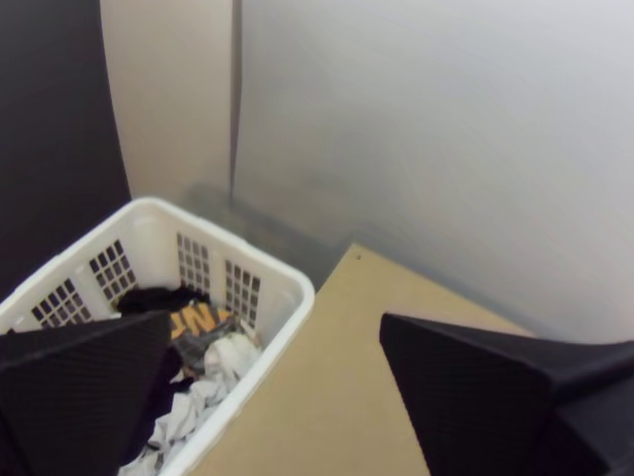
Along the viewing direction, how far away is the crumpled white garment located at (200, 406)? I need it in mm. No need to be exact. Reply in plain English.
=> The camera is separated from the crumpled white garment located at (200, 406) by 494 millimeters.
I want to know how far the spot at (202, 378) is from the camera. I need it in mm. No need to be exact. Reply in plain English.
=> The camera depth at the spot at (202, 378) is 577 millimeters.
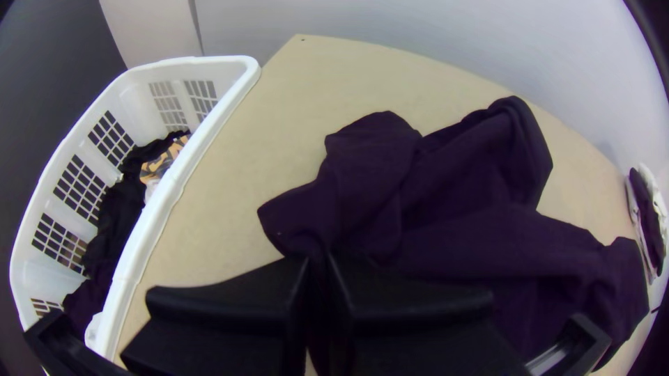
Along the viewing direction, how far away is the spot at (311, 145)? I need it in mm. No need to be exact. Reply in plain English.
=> The camera is separated from the spot at (311, 145) by 232 millimeters.
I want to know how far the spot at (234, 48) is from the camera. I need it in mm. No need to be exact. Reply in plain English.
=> The camera depth at the spot at (234, 48) is 566 millimeters.
